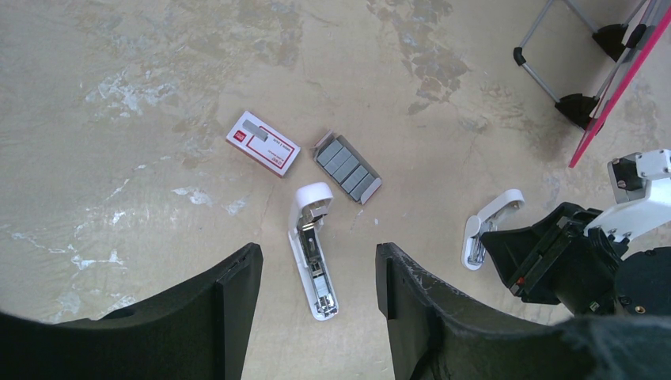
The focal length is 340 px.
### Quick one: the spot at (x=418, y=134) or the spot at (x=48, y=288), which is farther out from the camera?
The more distant is the spot at (x=418, y=134).

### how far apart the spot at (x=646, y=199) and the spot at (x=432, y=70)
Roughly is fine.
The distance is about 27 cm.

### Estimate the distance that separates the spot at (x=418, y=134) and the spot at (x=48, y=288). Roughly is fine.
It comes to 41 cm.

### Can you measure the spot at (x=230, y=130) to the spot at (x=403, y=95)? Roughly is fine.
Roughly 21 cm.

